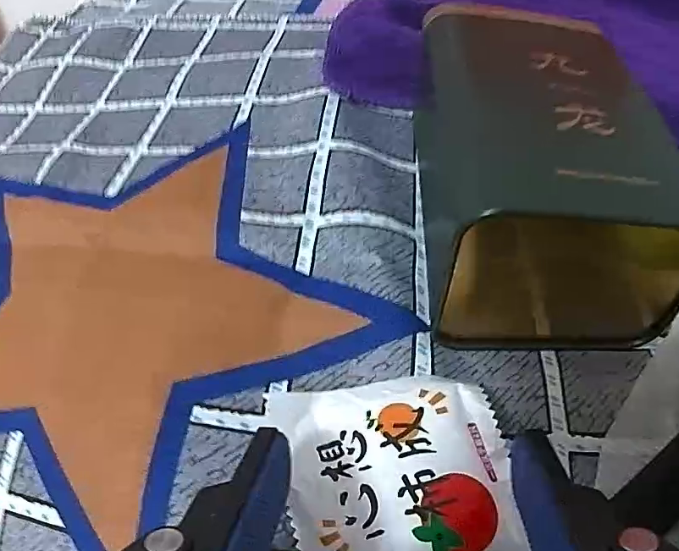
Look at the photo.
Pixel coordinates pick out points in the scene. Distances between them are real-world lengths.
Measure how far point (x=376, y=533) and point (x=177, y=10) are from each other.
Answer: Roughly 12.7 in.
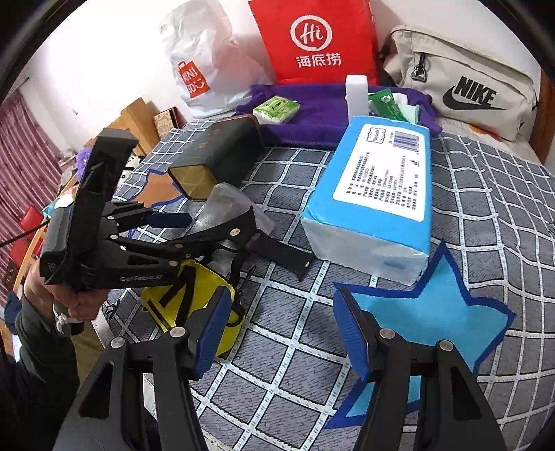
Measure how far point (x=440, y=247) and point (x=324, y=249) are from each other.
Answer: Roughly 4.3 in.
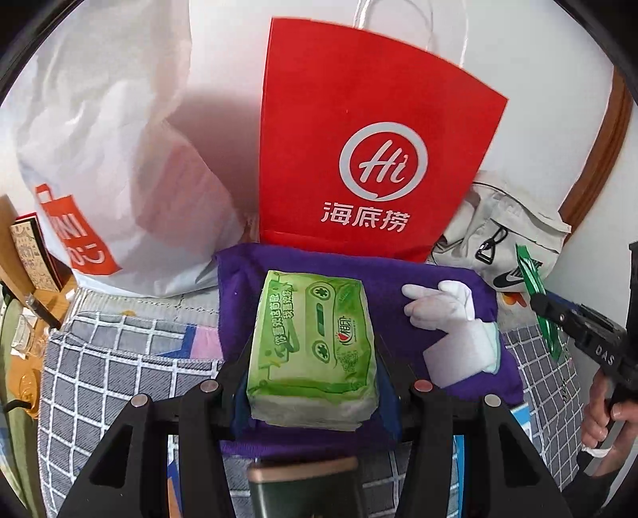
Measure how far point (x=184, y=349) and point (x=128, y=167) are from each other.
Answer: Roughly 7.1 in.
